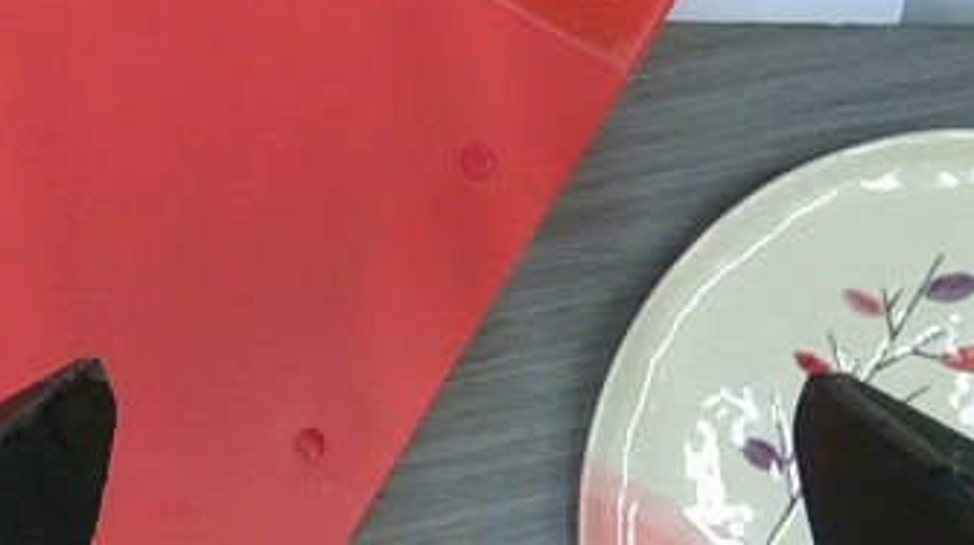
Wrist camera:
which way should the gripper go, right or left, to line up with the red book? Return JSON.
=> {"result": "left"}
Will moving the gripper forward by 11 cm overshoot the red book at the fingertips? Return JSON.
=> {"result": false}
